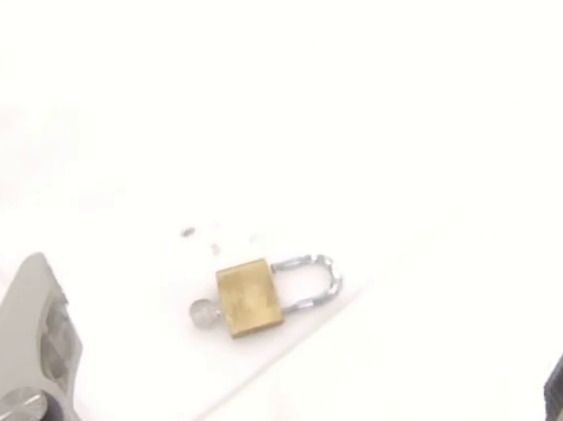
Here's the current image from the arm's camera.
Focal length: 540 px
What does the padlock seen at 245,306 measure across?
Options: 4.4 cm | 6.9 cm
4.4 cm
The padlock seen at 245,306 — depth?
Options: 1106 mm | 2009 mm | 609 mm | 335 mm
335 mm
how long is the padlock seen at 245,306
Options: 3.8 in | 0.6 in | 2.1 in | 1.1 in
3.8 in
